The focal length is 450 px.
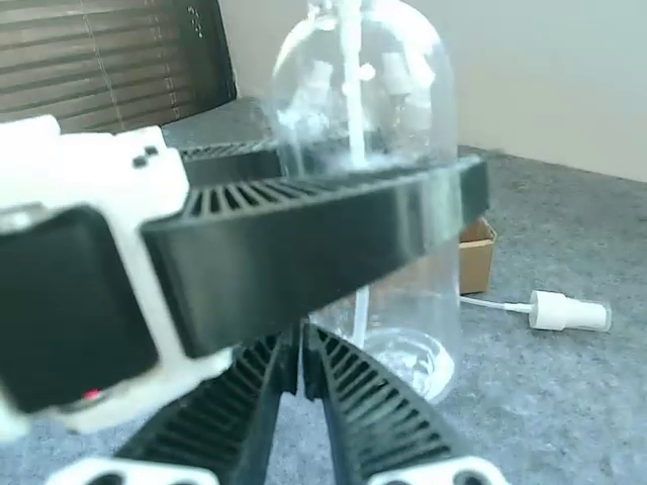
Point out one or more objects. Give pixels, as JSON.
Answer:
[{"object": "held bottle", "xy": [363, 153]}]

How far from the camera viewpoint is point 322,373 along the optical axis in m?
0.108

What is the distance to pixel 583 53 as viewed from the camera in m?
0.390

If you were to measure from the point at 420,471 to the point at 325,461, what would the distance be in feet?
0.531

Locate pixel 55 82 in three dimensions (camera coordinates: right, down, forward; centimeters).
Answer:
(-36.3, -20.9, 59.3)

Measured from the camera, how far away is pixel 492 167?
457 mm

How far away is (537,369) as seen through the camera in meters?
0.251

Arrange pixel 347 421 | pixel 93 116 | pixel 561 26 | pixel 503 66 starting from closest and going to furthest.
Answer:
1. pixel 347 421
2. pixel 561 26
3. pixel 503 66
4. pixel 93 116

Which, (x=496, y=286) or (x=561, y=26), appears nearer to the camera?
(x=496, y=286)

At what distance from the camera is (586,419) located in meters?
0.223

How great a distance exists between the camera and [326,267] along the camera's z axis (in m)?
0.075

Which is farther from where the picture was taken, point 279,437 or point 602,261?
point 602,261

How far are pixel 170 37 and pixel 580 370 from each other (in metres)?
0.684

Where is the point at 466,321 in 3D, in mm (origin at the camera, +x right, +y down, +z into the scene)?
(82, 49, 285)

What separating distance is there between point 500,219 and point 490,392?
0.176 metres

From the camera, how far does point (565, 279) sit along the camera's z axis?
0.309 m

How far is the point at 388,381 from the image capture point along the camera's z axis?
0.100 meters
